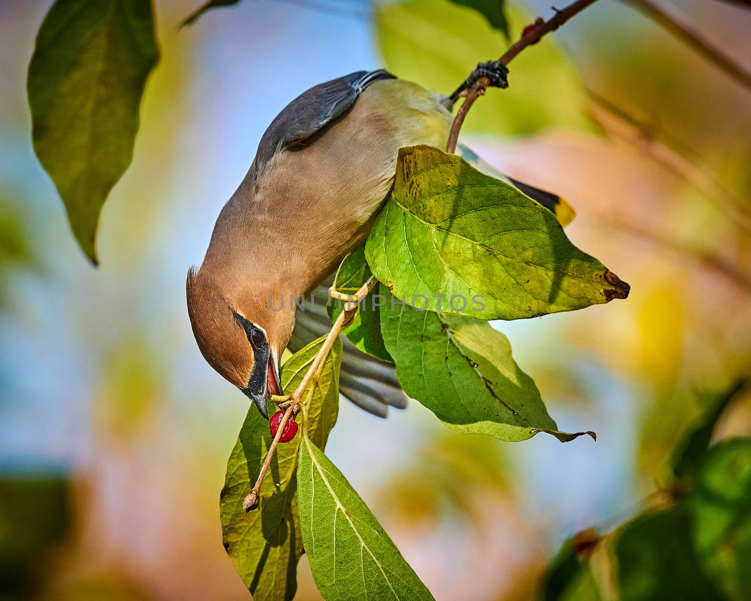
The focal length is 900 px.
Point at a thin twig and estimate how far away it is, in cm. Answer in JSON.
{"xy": [303, 386], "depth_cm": 25.1}
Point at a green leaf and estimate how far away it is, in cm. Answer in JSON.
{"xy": [478, 245], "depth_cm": 23.4}
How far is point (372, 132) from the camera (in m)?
0.33
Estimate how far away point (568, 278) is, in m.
0.22
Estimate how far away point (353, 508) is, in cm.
24.5
